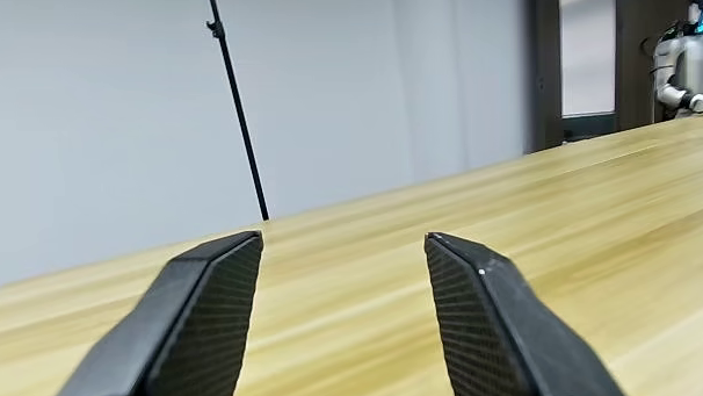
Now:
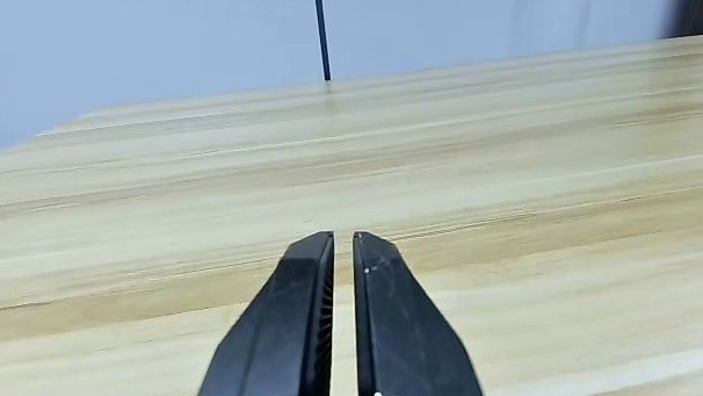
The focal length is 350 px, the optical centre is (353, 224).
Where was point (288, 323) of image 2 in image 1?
on the gripper
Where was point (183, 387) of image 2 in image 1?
out of view
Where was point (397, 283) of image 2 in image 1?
on the gripper
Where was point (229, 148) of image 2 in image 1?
hidden
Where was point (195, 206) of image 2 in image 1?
out of view
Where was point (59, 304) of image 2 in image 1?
out of view
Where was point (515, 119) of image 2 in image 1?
hidden
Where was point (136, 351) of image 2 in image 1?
out of view
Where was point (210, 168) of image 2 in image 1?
out of view
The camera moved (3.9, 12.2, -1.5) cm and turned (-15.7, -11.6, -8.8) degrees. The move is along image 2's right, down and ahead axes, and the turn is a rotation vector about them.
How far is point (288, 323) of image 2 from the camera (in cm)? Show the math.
Match in image 1: it moves with the camera, so can't triangulate
Depth ≈ 6.2 cm
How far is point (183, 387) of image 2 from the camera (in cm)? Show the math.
Match in image 1: out of view, so can't triangulate
Depth ≈ 14.5 cm
